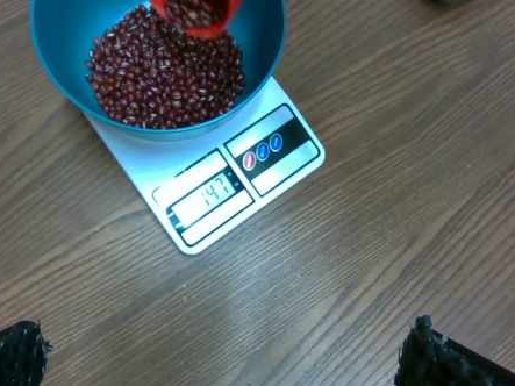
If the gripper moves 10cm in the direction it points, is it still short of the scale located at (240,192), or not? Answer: Yes
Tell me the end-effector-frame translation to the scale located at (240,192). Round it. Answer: Right 1cm, down 5cm, forward 22cm
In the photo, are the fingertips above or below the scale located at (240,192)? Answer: Below
